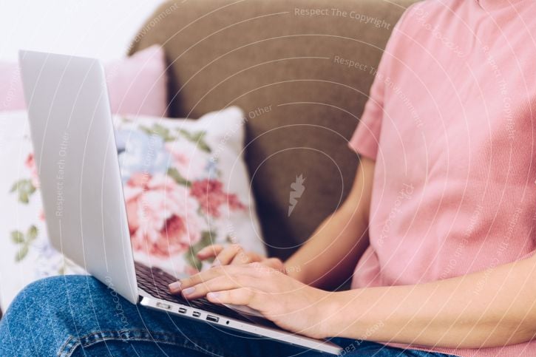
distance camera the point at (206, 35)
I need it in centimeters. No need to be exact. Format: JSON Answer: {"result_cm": 107}
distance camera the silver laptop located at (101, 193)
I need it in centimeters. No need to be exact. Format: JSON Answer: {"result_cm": 72}
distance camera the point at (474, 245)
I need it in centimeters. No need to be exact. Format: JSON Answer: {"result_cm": 80}
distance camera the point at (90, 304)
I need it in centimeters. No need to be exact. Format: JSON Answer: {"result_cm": 77}
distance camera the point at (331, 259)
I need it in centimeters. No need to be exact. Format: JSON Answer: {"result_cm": 94}
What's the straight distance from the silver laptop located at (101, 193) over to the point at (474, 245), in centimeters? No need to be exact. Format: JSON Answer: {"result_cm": 33}
